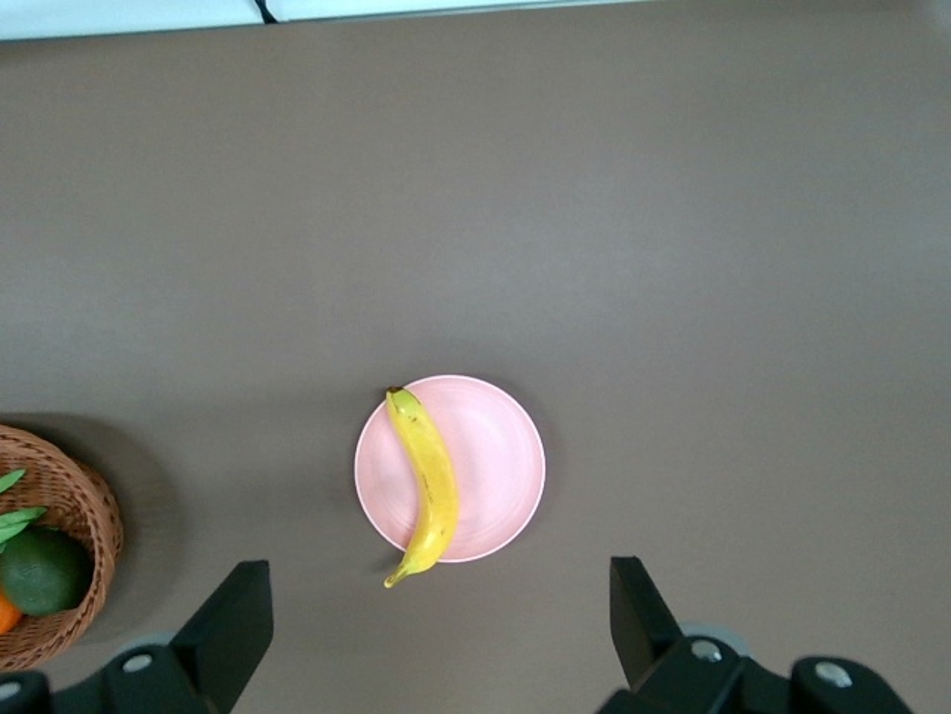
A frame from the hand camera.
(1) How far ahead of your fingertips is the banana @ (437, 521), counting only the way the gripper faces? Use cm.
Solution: about 40.6cm
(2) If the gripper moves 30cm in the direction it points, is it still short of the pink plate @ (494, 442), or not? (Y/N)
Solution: Y
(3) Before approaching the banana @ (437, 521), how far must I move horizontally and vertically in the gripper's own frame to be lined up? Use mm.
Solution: 28mm to the left, 152mm down
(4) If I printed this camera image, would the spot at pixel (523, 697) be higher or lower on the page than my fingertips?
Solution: lower
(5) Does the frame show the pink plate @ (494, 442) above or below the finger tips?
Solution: above
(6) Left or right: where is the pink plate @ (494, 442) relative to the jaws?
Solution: right
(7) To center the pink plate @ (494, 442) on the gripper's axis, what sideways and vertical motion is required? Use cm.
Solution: 3.1cm to the right, 8.0cm down
